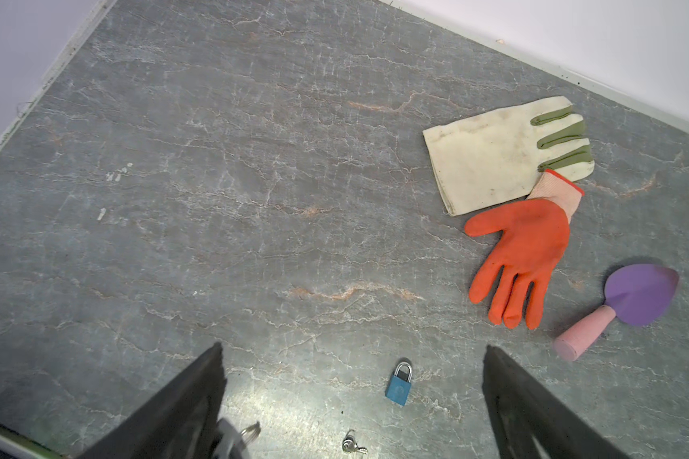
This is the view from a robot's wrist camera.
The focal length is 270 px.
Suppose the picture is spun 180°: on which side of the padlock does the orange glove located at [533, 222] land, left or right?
left

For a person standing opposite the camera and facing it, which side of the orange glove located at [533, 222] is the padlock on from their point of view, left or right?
right

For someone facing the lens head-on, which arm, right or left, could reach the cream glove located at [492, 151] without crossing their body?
left

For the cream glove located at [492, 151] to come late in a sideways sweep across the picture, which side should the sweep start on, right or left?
left

